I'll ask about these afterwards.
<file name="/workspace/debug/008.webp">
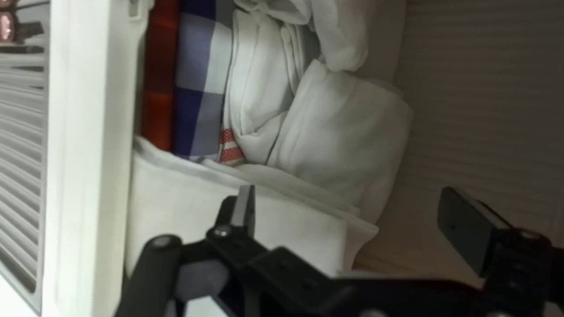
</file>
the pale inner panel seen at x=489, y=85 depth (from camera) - 0.364m
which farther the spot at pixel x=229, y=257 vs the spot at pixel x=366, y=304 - the spot at pixel x=229, y=257
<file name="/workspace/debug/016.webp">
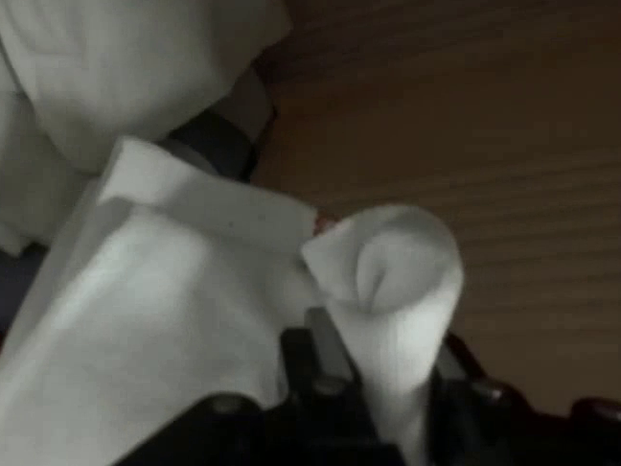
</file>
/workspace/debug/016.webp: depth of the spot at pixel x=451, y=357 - 0.148m
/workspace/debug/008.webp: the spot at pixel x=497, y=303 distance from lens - 0.077m
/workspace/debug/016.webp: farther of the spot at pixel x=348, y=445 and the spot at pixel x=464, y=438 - the spot at pixel x=464, y=438
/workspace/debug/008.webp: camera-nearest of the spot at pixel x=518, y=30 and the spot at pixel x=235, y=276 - the spot at pixel x=235, y=276
